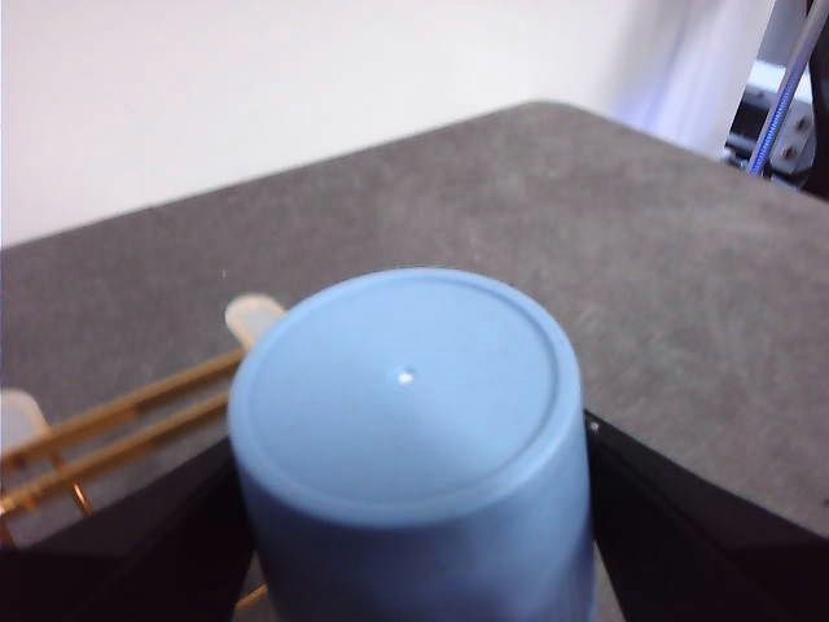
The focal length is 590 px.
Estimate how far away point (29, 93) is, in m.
0.437
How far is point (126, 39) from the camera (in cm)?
46.1
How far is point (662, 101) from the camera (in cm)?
101.1
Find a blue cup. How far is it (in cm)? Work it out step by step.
Location: (407, 430)
Endpoints: (232, 445), (584, 445)
Size in pixels = 584 - 232 = 352 px
Physical size ≈ 5.3 cm
Depth = focal length * physical size / size in pixels = 590 * 5.3 / 352 = 8.9 cm
